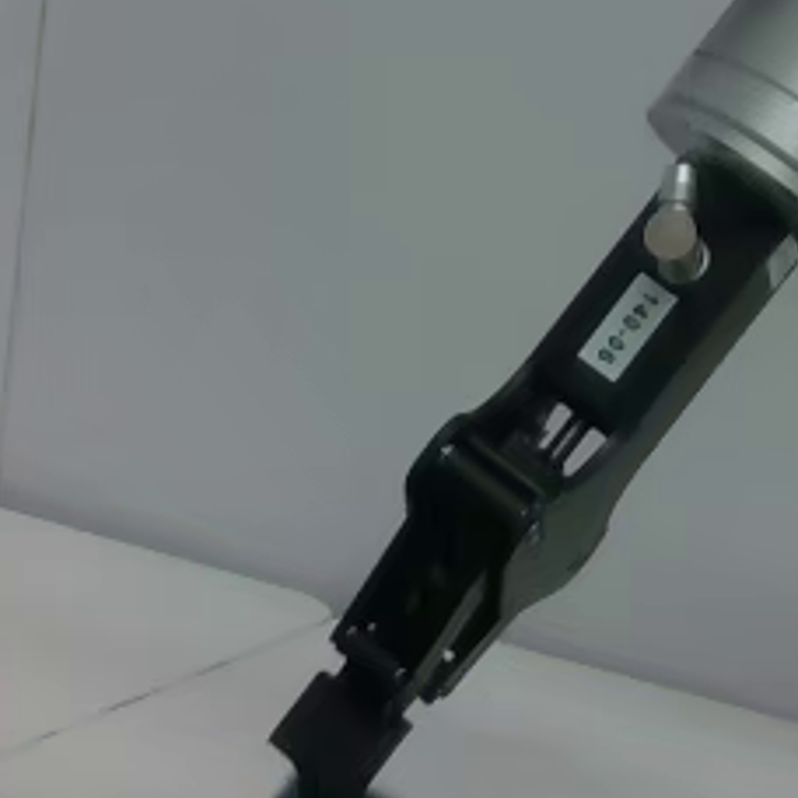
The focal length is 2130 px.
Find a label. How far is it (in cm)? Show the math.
Location: (649, 302)
Edge pixels: (595, 371), (660, 284)
Span in pixels = sqrt((660 - 595)^2 + (371 - 284)^2) = 109 px
Real span: about 2.5 cm
Distance from the camera = focal length * real span / span in pixels = 2130 * 2.5 / 109 = 48.9 cm
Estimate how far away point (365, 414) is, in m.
0.895
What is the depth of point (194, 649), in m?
0.804
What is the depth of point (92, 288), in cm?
95.7
